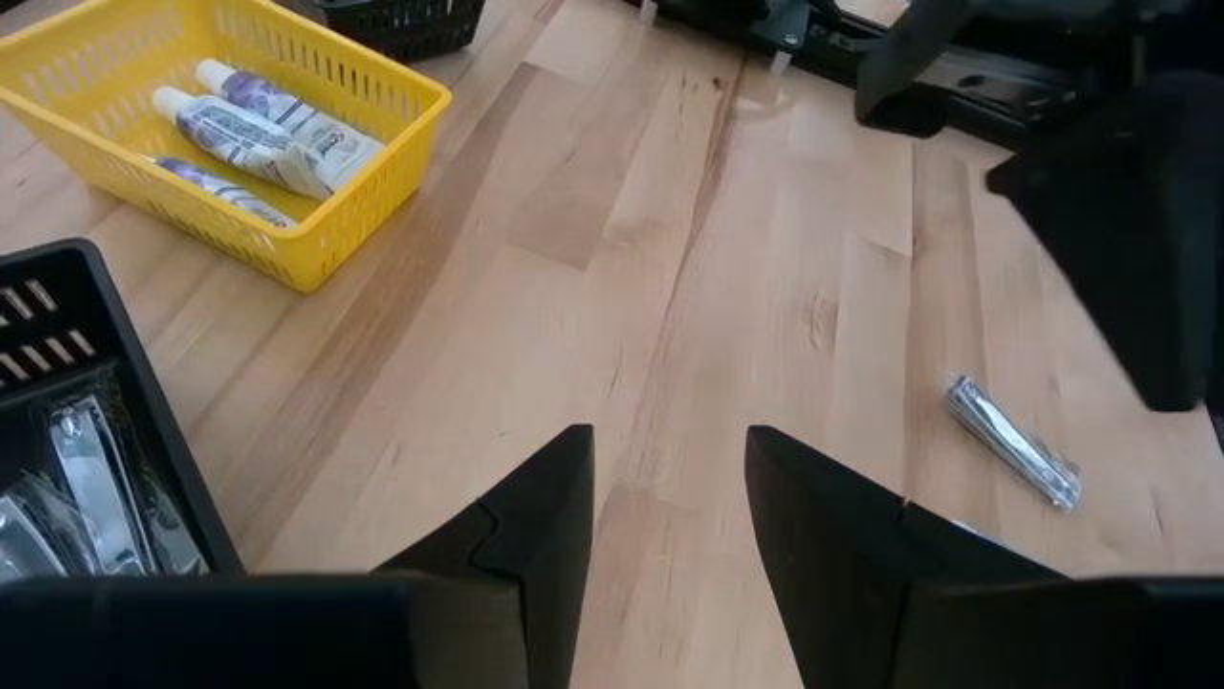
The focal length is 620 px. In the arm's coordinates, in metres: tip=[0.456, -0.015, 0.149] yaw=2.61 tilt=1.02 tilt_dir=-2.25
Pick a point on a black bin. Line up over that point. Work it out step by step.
Black bin: pixel (69, 341)
Going straight down, the gripper lands at: (551, 644)
Error right in the picture ≈ -0.188 m
Error up in the picture ≈ 0.089 m
Picture right, in the arm's axes = (cos(yaw), sin(yaw)) = (cos(2.61), sin(2.61)) = (-0.862, 0.507)
Picture up, in the arm's axes = (-sin(yaw), cos(yaw)) = (-0.507, -0.862)
Move = error right · picture right + error up · picture up = -0.188 · (-0.862, 0.507) + 0.089 · (-0.507, -0.862) = (0.117, -0.172) m
Goal = tip + move = (0.456, -0.015) + (0.117, -0.172) = (0.573, -0.187) m
Distance to move = √(0.117² + (-0.172)²) = 0.208 m
Lined up before the move (within 0.02 m)? 0.208 ≥ 0.02, so no
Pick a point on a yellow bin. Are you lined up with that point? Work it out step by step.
Yellow bin: pixel (87, 64)
Going straight down, the gripper lands at: (551, 644)
Error right in the picture ≈ -0.227 m
Error up in the picture ≈ 0.212 m
Picture right, in the arm's axes = (cos(yaw), sin(yaw)) = (cos(2.61), sin(2.61)) = (-0.862, 0.507)
Picture up, in the arm's axes = (-sin(yaw), cos(yaw)) = (-0.507, -0.862)
Move = error right · picture right + error up · picture up = -0.227 · (-0.862, 0.507) + 0.212 · (-0.507, -0.862) = (0.088, -0.298) m
Goal = tip + move = (0.456, -0.015) + (0.088, -0.298) = (0.544, -0.313) m
Distance to move = √(0.088² + (-0.298)²) = 0.311 m
Lined up (within 0.02 m)? 0.311 ≥ 0.02, so no
